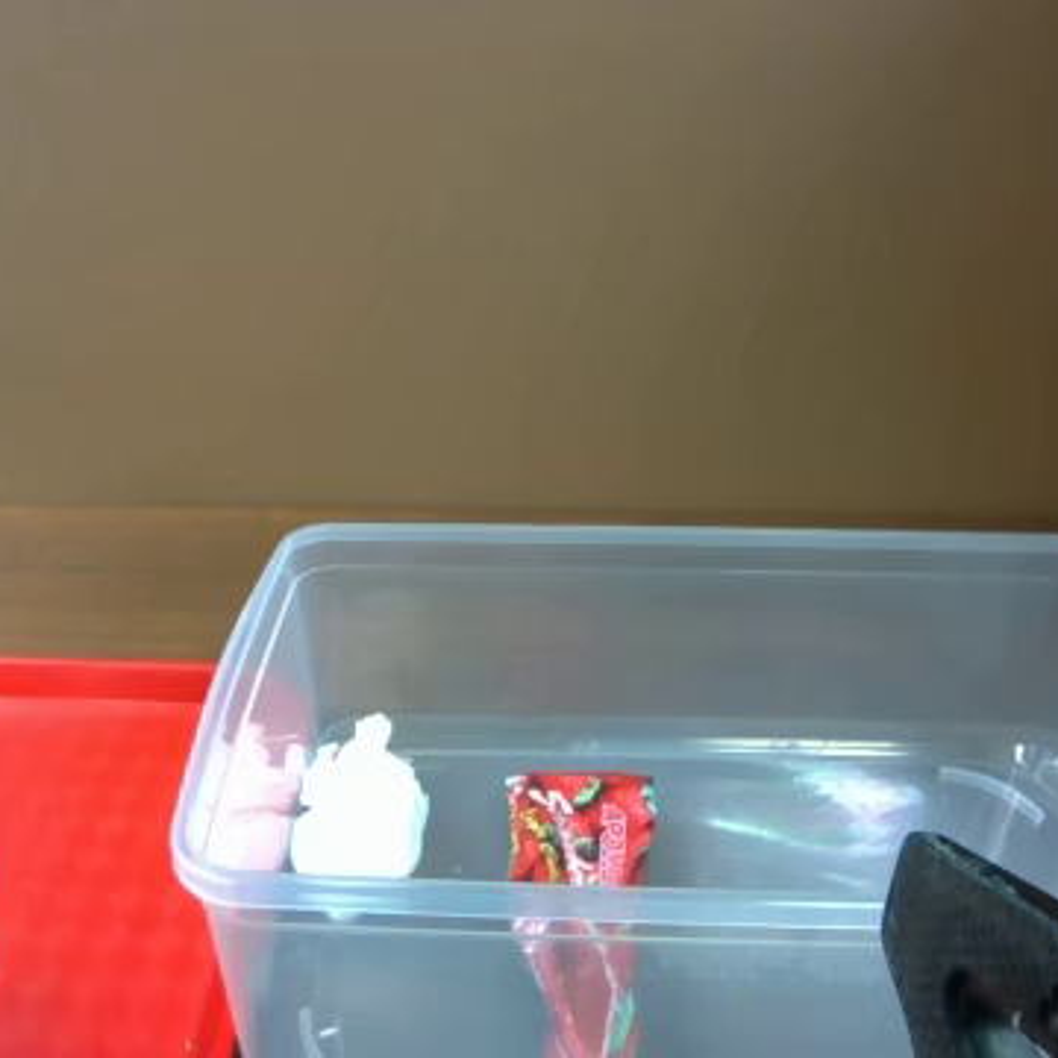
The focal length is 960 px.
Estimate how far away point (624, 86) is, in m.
0.524
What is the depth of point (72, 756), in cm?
40.1
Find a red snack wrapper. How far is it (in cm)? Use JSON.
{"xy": [577, 809], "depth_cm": 35.4}
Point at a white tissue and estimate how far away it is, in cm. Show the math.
Pixel: (362, 794)
Edge pixels: (300, 792), (423, 798)
Span in the image = √((423 - 300)² + (798 - 792)²) = 123 px
Physical span ≈ 4.6 cm
Depth = focal length × physical span / span in the image = 960 × 4.6 / 123 = 35.9 cm
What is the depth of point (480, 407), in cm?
61.0
